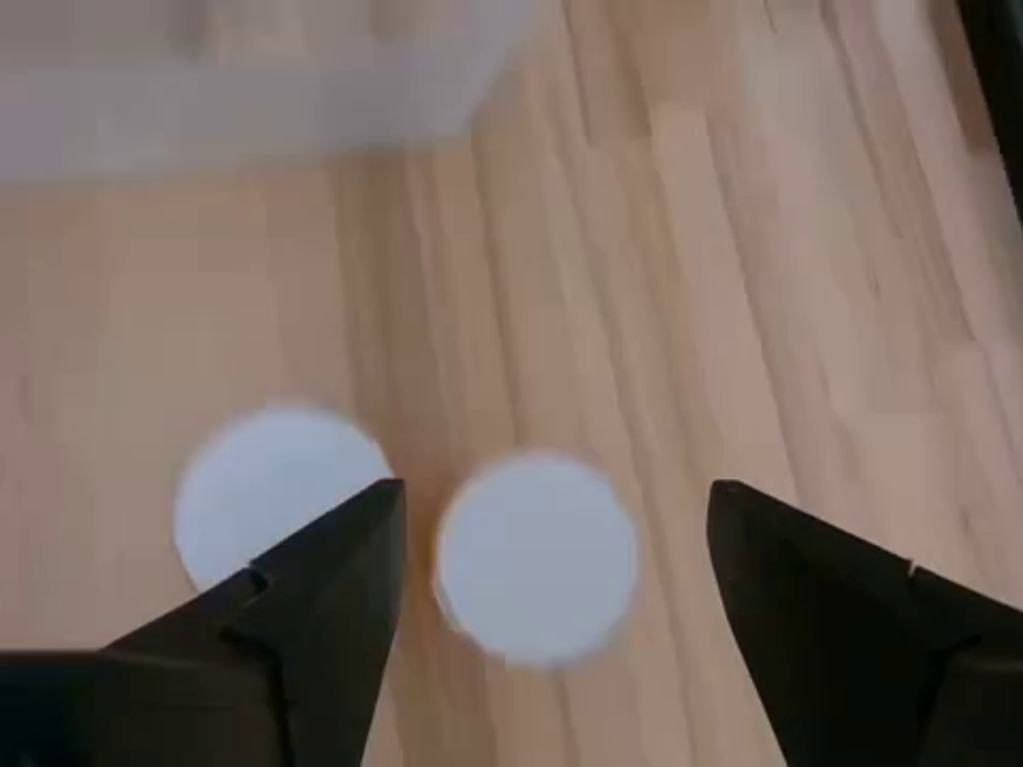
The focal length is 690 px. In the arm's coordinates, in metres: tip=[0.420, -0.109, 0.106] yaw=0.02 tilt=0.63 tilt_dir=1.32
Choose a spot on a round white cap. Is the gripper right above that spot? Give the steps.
Round white cap: pixel (536, 567)
Going straight down, the gripper lands at: (513, 519)
Gap right in the image ≈ 0.005 m
Gap up in the image ≈ -0.011 m
Image right, in the arm's axes = (cos(yaw), sin(yaw)) = (cos(0.02), sin(0.02)) = (1.000, 0.020)
Image up, in the arm's axes = (-sin(yaw), cos(yaw)) = (-0.020, 1.000)
Move = gap right × image right + gap up × image up = 0.005 × (1.000, 0.020) + (-0.011) × (-0.020, 1.000) = (0.005, -0.011) m
Goal = tip + move = (0.420, -0.109) + (0.005, -0.011) = (0.425, -0.120) m
Length of the move = √(0.005² + (-0.011)²) = 0.012 m
Lined up (within 0.02 m)? 0.012 < 0.02, so yes
